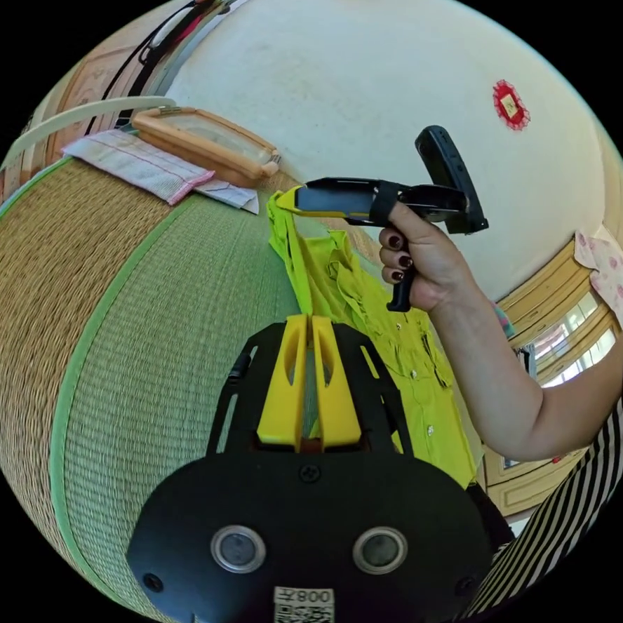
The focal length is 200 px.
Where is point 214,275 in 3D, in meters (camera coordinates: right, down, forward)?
(-0.114, -0.044, 0.216)

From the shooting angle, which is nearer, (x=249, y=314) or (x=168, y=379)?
(x=168, y=379)

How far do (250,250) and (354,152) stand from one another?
0.62m

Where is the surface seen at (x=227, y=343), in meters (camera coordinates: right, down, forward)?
(-0.082, 0.030, 0.182)

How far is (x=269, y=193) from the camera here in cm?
45.0

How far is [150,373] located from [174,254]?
140 millimetres

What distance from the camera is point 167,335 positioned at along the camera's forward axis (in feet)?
0.48

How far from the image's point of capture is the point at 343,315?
0.33 m

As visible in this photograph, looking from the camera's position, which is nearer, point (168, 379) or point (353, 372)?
point (353, 372)

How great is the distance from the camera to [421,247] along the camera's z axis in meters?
0.14

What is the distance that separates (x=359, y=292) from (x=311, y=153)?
0.56 meters

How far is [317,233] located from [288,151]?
1.282ft

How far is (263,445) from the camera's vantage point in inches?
2.31

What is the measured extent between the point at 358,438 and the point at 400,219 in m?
0.15

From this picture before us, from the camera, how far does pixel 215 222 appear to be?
268 millimetres

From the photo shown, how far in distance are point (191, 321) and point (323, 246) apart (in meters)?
0.30

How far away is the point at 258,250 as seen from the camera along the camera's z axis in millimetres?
295

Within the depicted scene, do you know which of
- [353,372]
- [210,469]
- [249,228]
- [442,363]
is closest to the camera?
[210,469]

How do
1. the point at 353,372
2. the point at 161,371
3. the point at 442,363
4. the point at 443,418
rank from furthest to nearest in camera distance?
1. the point at 442,363
2. the point at 443,418
3. the point at 161,371
4. the point at 353,372

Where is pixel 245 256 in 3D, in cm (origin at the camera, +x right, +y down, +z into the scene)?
(-9.3, -8.0, 26.9)

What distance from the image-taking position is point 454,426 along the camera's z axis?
42.7 centimetres

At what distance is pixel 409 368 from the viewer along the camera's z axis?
1.338ft

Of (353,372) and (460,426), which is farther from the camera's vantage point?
(460,426)
